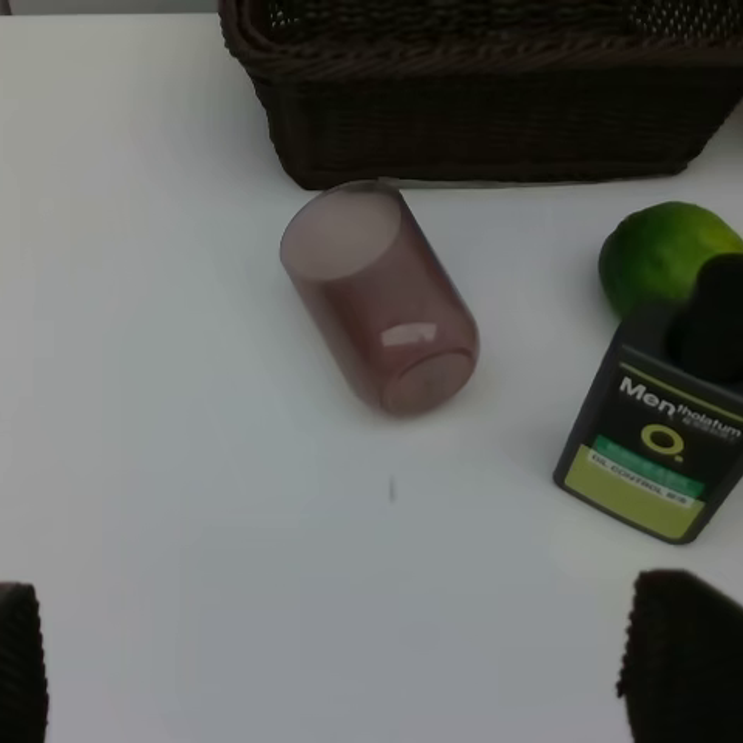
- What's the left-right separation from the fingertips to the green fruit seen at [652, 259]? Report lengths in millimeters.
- 160 millimeters to the right.
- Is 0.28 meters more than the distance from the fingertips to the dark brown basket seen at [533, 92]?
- No.
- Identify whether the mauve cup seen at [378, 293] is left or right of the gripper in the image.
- Confirmed: right.
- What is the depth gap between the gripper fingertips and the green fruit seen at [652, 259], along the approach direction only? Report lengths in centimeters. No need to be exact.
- The green fruit seen at [652, 259] is 33 centimeters ahead.
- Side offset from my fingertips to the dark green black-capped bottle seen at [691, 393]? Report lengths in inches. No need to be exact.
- From here, 5 inches to the right.
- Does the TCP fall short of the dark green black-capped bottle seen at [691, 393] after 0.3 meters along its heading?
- No.
